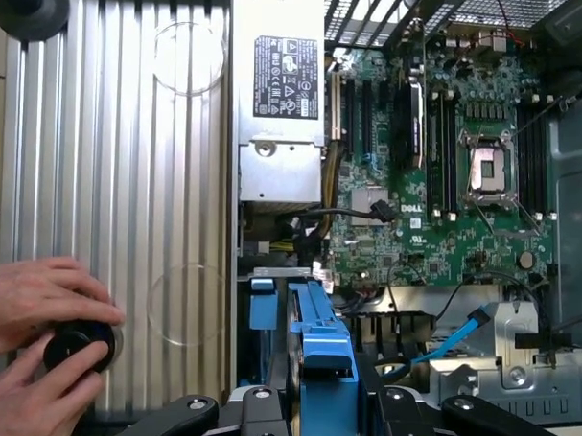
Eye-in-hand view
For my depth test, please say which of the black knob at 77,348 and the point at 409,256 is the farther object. the point at 409,256
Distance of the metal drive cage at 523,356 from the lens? about 375mm
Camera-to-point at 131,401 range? about 423mm
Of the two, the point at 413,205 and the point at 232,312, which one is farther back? the point at 413,205
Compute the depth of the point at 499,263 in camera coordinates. about 466mm
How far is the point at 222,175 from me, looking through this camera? about 453mm
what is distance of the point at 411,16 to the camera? about 394mm
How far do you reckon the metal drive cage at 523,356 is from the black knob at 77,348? about 447mm
